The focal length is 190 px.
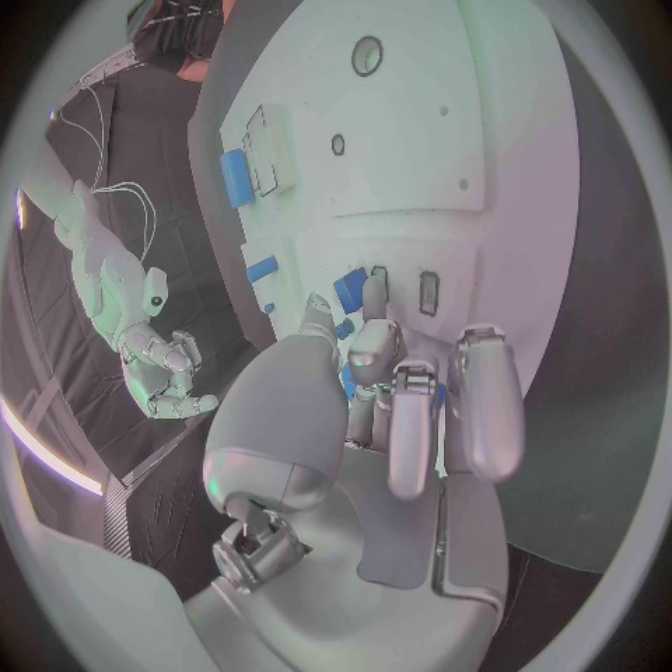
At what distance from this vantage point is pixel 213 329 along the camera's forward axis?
1.050 meters

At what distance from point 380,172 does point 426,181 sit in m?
0.029

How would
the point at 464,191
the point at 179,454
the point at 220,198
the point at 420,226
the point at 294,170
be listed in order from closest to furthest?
the point at 464,191 < the point at 420,226 < the point at 294,170 < the point at 220,198 < the point at 179,454

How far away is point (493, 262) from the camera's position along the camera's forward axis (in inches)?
3.10

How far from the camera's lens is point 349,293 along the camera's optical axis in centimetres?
12.5

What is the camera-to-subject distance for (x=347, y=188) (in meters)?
0.116

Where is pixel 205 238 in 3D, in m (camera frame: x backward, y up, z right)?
(-0.838, 0.433, -0.732)

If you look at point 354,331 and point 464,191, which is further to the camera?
point 354,331

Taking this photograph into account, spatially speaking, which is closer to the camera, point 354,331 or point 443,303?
point 443,303

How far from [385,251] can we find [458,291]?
0.051 meters

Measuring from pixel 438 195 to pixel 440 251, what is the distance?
0.025 metres

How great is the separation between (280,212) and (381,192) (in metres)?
0.134

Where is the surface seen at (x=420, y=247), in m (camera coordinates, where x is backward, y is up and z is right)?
(-0.101, 0.043, 0.048)

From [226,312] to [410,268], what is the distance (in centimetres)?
126.2

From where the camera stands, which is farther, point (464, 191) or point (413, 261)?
point (413, 261)

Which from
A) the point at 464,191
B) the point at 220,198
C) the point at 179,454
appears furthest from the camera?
the point at 179,454

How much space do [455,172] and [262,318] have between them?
423mm

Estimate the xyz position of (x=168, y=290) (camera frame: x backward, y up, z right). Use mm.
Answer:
(-754, 198, -896)

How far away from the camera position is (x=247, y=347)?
1294mm

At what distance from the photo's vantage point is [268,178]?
150 mm

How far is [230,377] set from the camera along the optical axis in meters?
1.203

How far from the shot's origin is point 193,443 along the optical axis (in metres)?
0.861

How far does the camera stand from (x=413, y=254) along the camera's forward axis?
0.348 feet
